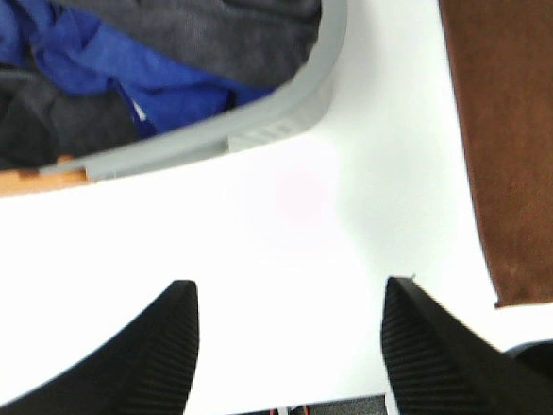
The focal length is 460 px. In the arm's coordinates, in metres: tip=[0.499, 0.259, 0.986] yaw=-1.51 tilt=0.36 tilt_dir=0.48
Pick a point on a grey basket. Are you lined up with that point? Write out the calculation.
Grey basket: at (206, 139)
Spot straight below the gripper: (330, 218)
Offset right in the picture ≈ -0.047 m
Offset up in the picture ≈ 0.050 m
Picture right, in the arm's axes = (cos(yaw), sin(yaw)) = (cos(-1.51), sin(-1.51)) = (0.061, -0.998)
Picture up, in the arm's axes = (-sin(yaw), cos(yaw)) = (0.998, 0.061)
Move = offset right * picture right + offset up * picture up = -0.047 * (0.061, -0.998) + 0.050 * (0.998, 0.061) = (0.047, 0.050) m
Target = tip + move = (0.499, 0.259) + (0.047, 0.050) = (0.546, 0.309) m
Distance to move = sqrt(0.047^2 + 0.050^2) = 0.069 m
Lined up (within 0.02 m)? 0.069 >= 0.02, so no
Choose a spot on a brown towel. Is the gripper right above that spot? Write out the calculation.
Brown towel: at (520, 37)
Spot straight below the gripper: (330, 218)
Offset right in the picture ≈ 0.138 m
Offset up in the picture ≈ 0.141 m
Picture right, in the arm's axes = (cos(yaw), sin(yaw)) = (cos(-1.51), sin(-1.51)) = (0.061, -0.998)
Picture up, in the arm's axes = (-sin(yaw), cos(yaw)) = (0.998, 0.061)
Move = offset right * picture right + offset up * picture up = 0.138 * (0.061, -0.998) + 0.141 * (0.998, 0.061) = (0.149, -0.129) m
Target = tip + move = (0.499, 0.259) + (0.149, -0.129) = (0.648, 0.130) m
Distance to move = sqrt(0.149^2 + (-0.129)^2) = 0.197 m
Lined up (within 0.02 m)? 0.197 >= 0.02, so no
